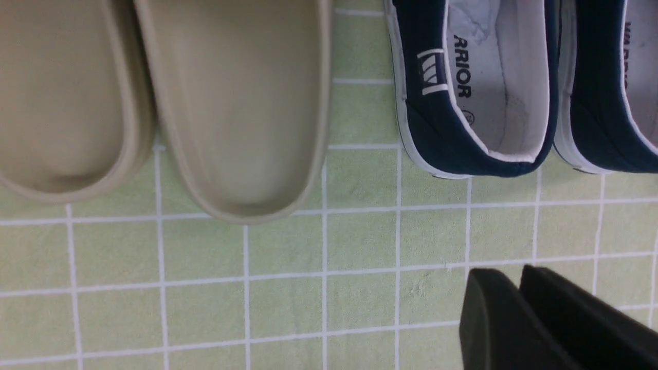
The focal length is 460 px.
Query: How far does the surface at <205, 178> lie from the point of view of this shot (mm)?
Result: 250 mm.
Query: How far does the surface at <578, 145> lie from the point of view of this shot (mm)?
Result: 273 mm.
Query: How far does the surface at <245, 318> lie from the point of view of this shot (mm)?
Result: 282 mm.
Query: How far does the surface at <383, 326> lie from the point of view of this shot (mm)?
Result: 300 mm.
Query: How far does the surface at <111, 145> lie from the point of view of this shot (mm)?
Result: 237 mm.
